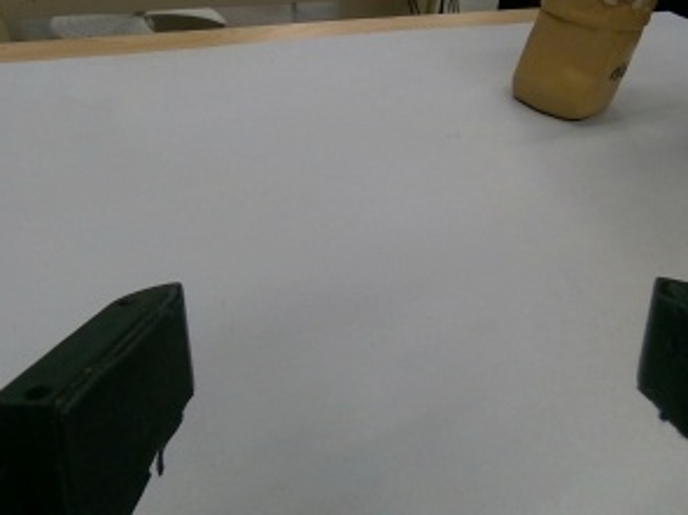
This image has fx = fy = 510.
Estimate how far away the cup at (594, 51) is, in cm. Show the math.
True size ≈ 6.7 cm
Edges: (532, 28), (628, 64)
Apparent size = √((628 - 532)² + (64 - 28)²) = 103 px
Depth = focal length × true size / apparent size = 510 × 6.7 / 103 = 33.2 cm
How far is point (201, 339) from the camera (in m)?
0.185
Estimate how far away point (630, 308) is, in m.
0.217
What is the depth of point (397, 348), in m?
0.191
